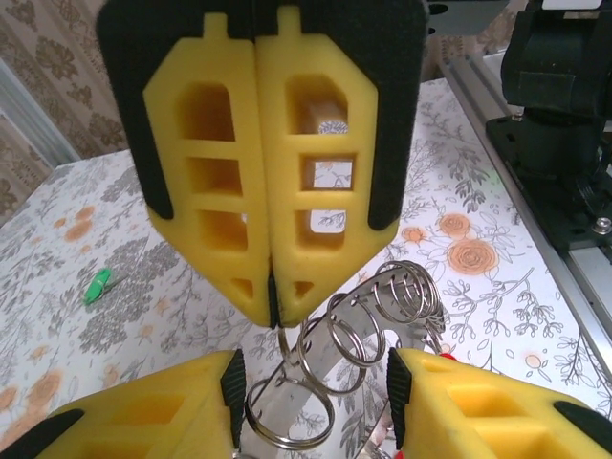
Input: Checking: how far is point [369, 264] from my camera right now, in cm?
Output: Roughly 33.8 centimeters.
Input: please estimate depth for point [556, 254]
Answer in cm.
Output: Roughly 29.6 centimeters.
Input: Which has more distance from the camera: point [448, 315] or point [539, 379]?
Output: Point [448, 315].
Input: So how far away from us is point [125, 271] in this picture, in cm?
Output: Roughly 42.2 centimeters.
Input: Find which of point [570, 296] and point [340, 277] lies farther from the camera.
Output: Point [570, 296].
